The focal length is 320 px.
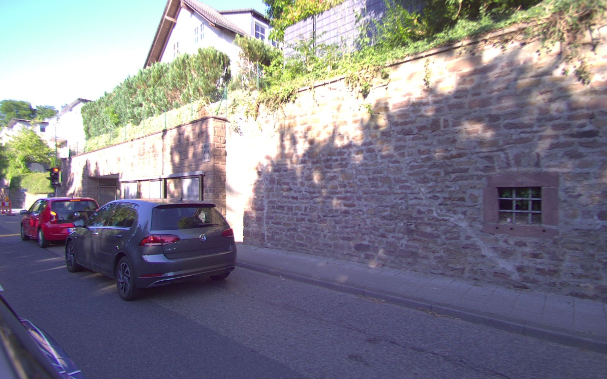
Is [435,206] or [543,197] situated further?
[435,206]

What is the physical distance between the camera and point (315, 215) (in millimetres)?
7178

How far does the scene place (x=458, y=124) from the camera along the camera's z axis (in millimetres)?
5137

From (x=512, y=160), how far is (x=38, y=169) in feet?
164

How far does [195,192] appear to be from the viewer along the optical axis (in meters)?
10.5

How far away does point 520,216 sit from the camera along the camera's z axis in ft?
15.8

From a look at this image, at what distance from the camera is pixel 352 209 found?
6.57 m

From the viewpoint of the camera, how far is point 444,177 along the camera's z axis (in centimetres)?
528

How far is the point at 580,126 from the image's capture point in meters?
4.19

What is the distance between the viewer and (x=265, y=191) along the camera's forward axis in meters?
8.26

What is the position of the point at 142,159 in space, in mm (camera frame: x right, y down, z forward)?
(-6670, -1179, 13470)

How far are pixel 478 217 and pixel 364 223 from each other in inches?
80.5

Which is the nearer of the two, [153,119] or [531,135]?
[531,135]

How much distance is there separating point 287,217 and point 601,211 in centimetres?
559

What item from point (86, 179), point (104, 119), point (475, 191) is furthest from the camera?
point (104, 119)

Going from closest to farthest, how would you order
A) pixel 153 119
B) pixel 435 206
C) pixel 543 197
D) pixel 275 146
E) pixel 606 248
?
1. pixel 606 248
2. pixel 543 197
3. pixel 435 206
4. pixel 275 146
5. pixel 153 119

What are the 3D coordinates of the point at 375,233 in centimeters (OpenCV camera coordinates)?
(151, 86, 624)

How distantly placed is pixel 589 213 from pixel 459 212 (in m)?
1.56

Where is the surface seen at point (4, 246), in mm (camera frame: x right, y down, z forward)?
(-8770, 1678, 9387)

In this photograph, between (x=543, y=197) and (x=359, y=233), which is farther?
(x=359, y=233)

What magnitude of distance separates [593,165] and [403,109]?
8.99 ft

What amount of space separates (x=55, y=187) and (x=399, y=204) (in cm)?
2703

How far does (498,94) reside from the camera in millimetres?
4827
